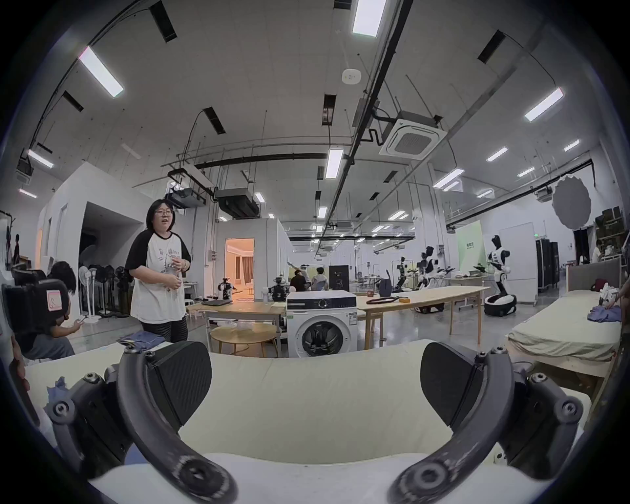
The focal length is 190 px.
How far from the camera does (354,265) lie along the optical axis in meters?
8.879

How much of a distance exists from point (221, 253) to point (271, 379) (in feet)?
21.043

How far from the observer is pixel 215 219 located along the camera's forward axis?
6239mm

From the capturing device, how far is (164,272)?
103.0 cm

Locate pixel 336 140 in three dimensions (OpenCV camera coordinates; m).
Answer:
(0.699, -3.669, 5.443)

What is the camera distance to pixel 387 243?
8.642 m

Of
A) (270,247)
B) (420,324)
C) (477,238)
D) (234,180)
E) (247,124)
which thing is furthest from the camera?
(234,180)

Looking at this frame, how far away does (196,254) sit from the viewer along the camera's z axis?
216.76 inches

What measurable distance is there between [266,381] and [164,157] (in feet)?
26.237

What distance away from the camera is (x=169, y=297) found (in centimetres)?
103.6

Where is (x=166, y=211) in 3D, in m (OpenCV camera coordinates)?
(-1.072, -0.294, 1.054)

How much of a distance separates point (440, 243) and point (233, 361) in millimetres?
7145

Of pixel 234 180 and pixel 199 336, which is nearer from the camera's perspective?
pixel 199 336

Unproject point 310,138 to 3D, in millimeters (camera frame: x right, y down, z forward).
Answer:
(-151, -3644, 5271)

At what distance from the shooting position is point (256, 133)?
15.934 ft

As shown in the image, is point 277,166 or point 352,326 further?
point 277,166

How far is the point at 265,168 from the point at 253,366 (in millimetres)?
7531

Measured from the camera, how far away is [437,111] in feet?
11.732

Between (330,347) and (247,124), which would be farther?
(247,124)

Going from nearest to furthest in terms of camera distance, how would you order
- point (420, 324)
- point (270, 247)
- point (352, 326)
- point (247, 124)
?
1. point (352, 326)
2. point (420, 324)
3. point (247, 124)
4. point (270, 247)

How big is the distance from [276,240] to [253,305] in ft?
16.346

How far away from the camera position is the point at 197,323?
3.338m

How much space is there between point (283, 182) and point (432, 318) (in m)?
7.789
